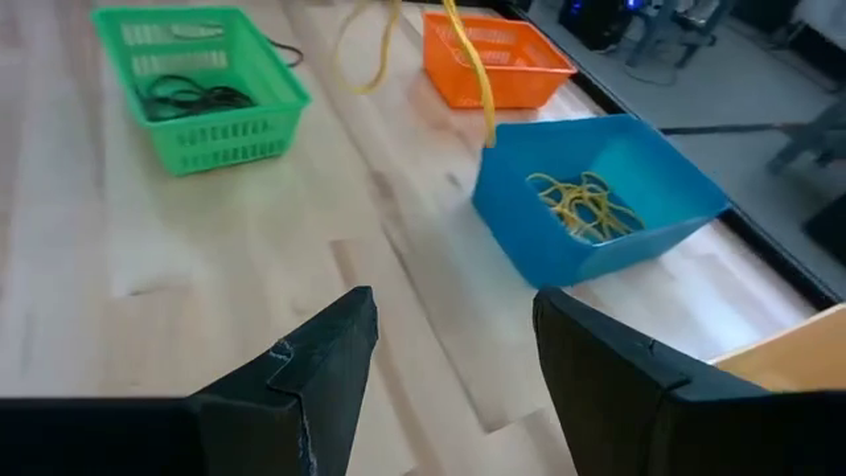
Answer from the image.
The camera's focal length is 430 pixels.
[request] Find the gripper displacement, left-right and up-down in the camera view, that aligns it with the green basket @ (201, 44).
[reply] To point right at the green basket @ (201, 44), I need to shift 20.5 cm left and 8.0 cm up.
[request] Report fingertip-to-orange basket @ (542, 70) range.
[reply] The gap between the jaw tips and the orange basket @ (542, 70) is about 40.7 cm.
[request] What distance lies between the blue basket @ (612, 146) and the tips of the gripper?
[reply] Distance from the fingertips to the blue basket @ (612, 146): 37.7 cm.
[request] How far does the hand have to reach forward to get level with the green basket @ (201, 44)?
[reply] The gripper's remaining advance to be level with the green basket @ (201, 44) is 31.6 cm.
